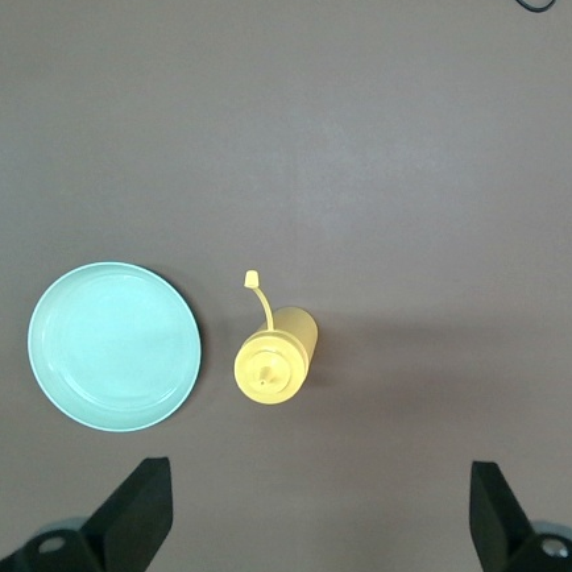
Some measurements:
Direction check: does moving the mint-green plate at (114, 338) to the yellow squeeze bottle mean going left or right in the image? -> right
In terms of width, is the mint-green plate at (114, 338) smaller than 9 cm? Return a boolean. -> false
